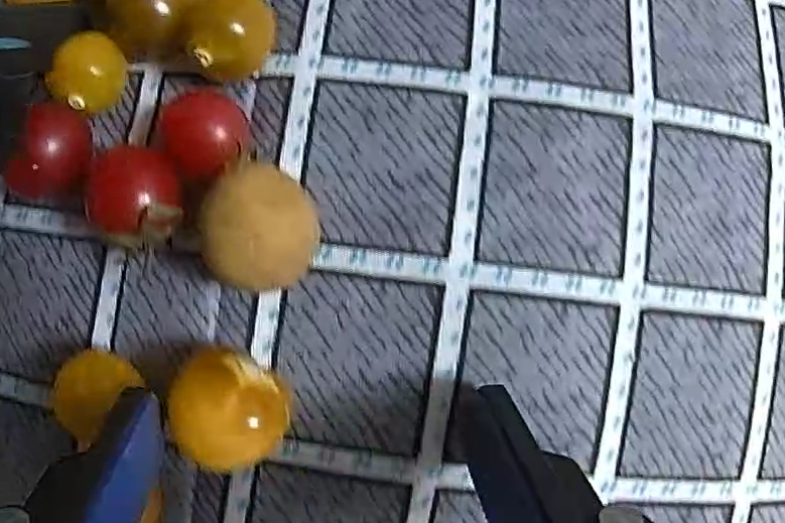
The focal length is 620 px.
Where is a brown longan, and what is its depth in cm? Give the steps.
Position in the image: (259, 224)
Edges: (240, 289), (277, 167)
Span in pixels = sqrt((277 - 240)^2 + (289 - 167)^2) = 127 px
Real span: about 2.5 cm
Depth = focal length * real span / span in pixels = 620 * 2.5 / 127 = 12.2 cm
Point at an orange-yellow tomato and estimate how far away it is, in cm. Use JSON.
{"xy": [227, 408], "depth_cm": 11.1}
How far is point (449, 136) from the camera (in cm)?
13.2
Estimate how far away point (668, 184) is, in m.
0.123
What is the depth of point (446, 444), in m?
0.123
